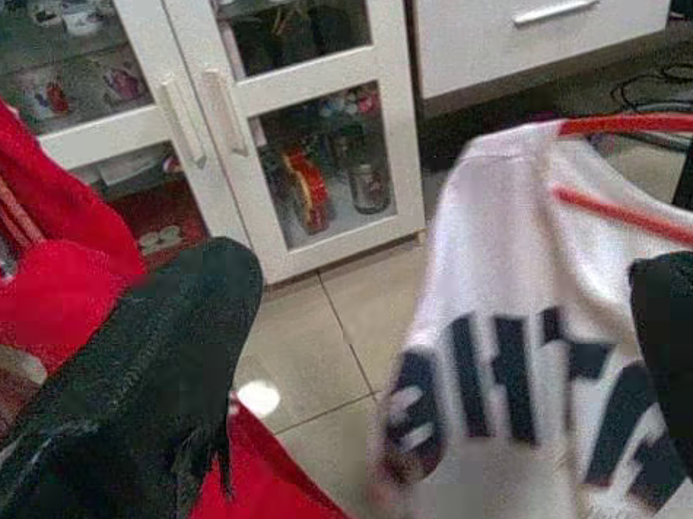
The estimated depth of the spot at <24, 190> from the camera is 29.9 cm.
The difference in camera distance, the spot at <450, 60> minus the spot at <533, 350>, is 66.4 cm.
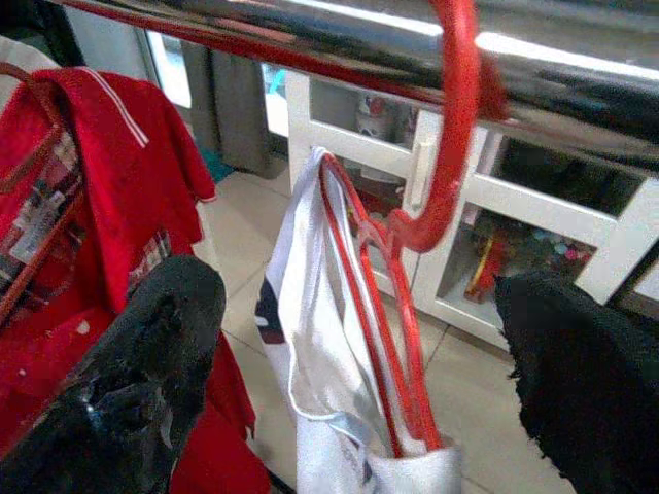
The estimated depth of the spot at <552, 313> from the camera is 8.1 cm.
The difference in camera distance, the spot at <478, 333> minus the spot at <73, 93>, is 72.2 cm.
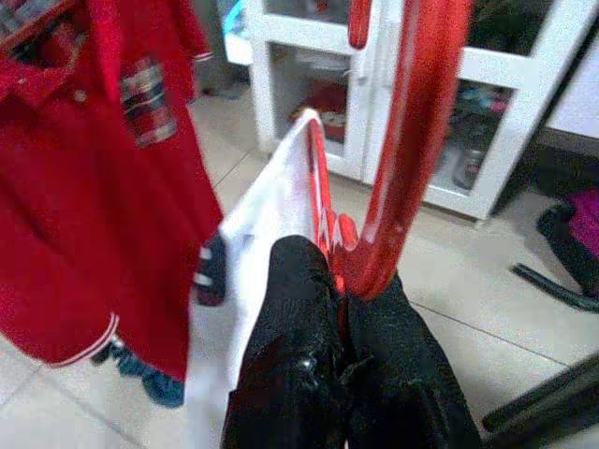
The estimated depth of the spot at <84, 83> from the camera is 33.3 cm.
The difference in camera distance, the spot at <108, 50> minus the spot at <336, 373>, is 28.0 cm.
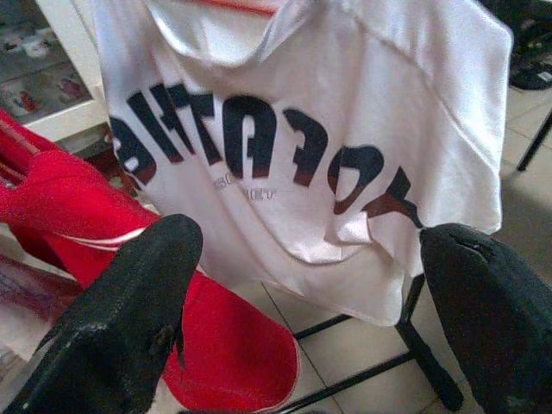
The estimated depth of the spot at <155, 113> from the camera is 41.3 cm.
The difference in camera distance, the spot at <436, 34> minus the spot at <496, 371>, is 14.8 cm.
